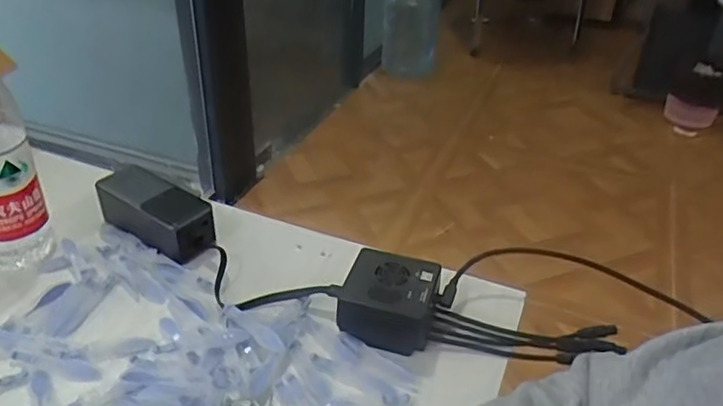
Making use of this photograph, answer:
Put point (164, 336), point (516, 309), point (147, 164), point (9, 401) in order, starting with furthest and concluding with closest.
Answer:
point (147, 164), point (516, 309), point (164, 336), point (9, 401)

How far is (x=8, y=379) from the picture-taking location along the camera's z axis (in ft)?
1.57

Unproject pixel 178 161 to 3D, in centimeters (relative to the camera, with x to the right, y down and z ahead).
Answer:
(-56.0, -12.6, 185.4)

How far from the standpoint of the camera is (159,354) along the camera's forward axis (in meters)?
0.49

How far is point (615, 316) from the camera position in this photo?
161.5 cm

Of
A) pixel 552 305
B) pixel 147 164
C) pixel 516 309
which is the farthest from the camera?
pixel 147 164

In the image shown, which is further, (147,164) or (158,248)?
(147,164)

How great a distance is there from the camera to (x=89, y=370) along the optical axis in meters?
0.49

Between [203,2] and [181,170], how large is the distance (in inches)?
26.03

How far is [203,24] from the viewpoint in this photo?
1402mm

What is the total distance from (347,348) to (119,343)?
19.1 cm

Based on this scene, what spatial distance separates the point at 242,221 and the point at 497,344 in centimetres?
29.6

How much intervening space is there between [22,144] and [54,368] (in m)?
0.20

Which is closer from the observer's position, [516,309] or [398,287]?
[398,287]

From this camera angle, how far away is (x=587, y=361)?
0.42 metres

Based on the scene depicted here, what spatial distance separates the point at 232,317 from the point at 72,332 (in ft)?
0.44

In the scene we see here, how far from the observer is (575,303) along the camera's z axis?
5.293ft

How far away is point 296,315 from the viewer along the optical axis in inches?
21.52

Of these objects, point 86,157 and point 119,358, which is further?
point 86,157

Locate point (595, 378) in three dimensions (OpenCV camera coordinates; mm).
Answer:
(151, 113, 391)

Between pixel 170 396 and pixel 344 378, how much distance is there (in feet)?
0.44

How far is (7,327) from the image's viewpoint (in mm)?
516

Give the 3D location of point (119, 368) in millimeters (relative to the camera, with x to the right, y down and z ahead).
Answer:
(-195, 134, 488)
